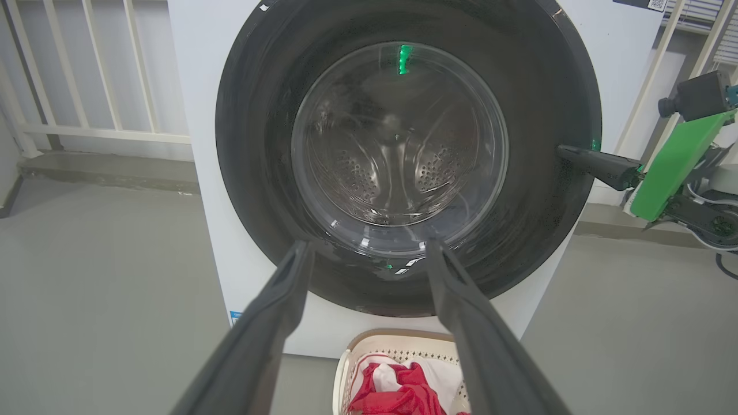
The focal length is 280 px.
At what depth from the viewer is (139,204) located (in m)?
1.234

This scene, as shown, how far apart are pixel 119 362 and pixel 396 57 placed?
82.5 centimetres

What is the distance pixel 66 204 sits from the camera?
3.835ft

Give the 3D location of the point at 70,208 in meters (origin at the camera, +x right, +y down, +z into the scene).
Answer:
(-1.307, -0.067, 1.145)

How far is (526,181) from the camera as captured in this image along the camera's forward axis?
0.377m

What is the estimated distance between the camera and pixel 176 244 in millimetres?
989

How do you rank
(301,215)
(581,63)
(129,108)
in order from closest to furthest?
(581,63), (301,215), (129,108)

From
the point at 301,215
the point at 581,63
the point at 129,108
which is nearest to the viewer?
the point at 581,63

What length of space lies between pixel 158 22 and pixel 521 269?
160.1 centimetres

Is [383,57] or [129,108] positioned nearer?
[383,57]

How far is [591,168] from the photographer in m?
0.292

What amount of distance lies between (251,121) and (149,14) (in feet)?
4.239

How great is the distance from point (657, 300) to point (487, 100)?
1.096 meters

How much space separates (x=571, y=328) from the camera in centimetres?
79.0

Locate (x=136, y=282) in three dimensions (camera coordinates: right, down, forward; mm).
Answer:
(-696, 175, 808)

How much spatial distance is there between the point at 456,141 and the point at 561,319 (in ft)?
2.389

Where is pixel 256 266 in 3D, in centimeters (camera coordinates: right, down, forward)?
(-20.9, 7.8, 50.8)

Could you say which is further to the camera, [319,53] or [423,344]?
[423,344]

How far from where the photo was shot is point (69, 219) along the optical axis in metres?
1.076

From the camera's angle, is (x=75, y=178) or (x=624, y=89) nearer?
(x=624, y=89)

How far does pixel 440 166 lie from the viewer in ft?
1.417

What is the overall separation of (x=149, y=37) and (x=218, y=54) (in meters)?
1.245

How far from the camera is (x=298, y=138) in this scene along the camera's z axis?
1.334 ft
